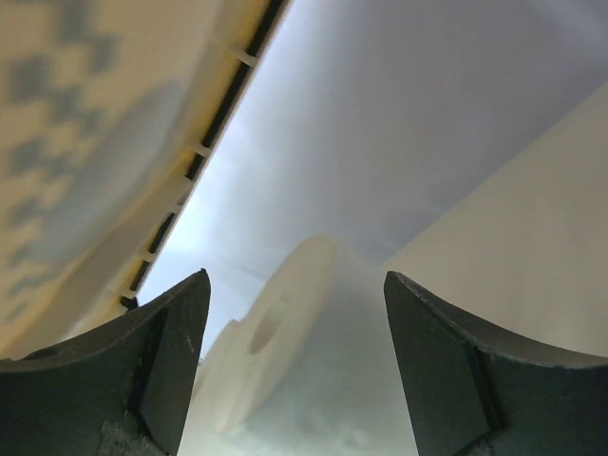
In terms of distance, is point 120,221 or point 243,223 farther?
point 243,223

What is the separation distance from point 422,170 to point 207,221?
281 mm

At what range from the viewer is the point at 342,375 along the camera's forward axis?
14.5 centimetres

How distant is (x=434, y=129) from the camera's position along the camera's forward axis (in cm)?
28.8

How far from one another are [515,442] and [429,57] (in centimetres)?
24.8

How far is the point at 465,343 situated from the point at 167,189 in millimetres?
250

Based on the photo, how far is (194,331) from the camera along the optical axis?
127mm

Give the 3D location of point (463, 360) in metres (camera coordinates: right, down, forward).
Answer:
(0.035, 0.028, 0.080)

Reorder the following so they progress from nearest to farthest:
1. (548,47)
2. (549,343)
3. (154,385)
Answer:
1. (154,385)
2. (549,343)
3. (548,47)

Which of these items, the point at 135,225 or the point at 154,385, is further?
the point at 135,225

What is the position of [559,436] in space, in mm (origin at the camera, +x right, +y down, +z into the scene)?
(38, 31, 55)

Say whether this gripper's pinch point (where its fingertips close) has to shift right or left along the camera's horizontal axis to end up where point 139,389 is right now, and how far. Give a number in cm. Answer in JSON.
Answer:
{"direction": "left", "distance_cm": 3.5}

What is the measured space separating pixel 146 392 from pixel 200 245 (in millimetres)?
451

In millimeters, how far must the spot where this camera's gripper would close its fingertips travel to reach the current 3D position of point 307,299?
14

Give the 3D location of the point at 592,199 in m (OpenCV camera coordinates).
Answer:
(0.148, -0.015, 0.188)

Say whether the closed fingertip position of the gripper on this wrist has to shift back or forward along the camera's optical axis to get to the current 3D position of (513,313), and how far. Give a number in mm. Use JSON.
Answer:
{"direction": "forward", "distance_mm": 42}

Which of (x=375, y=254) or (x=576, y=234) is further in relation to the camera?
(x=375, y=254)

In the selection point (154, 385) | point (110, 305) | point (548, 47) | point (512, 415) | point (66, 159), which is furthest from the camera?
point (110, 305)

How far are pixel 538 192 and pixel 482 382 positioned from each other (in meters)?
0.199

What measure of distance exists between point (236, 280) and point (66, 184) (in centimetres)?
43.9

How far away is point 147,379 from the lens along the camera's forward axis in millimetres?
89

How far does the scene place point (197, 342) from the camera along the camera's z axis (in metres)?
0.131

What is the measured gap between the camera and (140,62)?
13.0 centimetres

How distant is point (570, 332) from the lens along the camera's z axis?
15.8 cm

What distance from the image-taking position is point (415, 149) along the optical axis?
0.306 meters

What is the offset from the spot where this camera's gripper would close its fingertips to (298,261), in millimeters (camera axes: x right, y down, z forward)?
(0, -3, 56)

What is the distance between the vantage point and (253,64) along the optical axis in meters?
0.231
